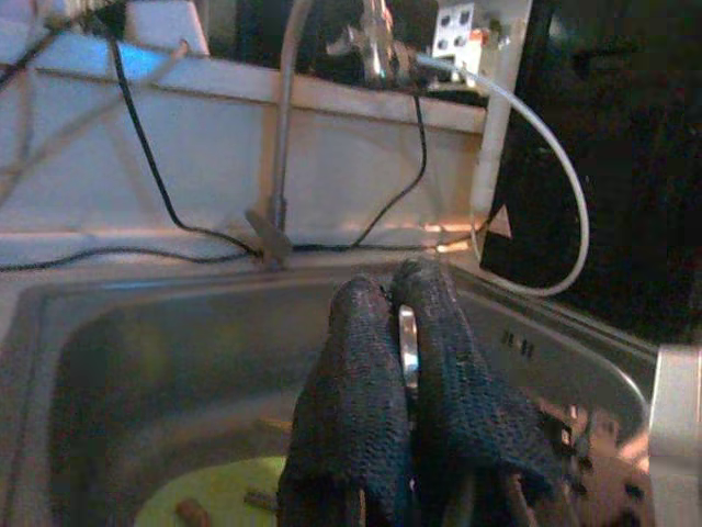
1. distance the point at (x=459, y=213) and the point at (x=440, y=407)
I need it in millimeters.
758
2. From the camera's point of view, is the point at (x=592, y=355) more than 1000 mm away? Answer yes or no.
no
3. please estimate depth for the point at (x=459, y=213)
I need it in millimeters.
789
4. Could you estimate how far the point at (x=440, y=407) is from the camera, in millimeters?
62
